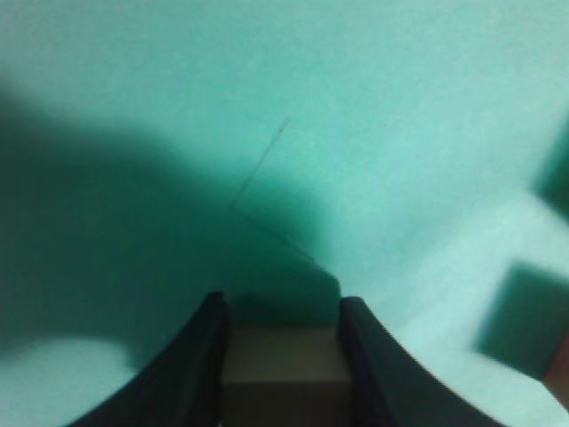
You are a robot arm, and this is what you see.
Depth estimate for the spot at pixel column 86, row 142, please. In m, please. 0.114m.
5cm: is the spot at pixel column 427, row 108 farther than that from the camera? Yes.
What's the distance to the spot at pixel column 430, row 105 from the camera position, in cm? 11.7cm.
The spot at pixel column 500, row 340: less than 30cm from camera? Yes.
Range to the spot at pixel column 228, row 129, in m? 0.116m.
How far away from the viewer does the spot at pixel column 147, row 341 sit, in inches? 5.0in.
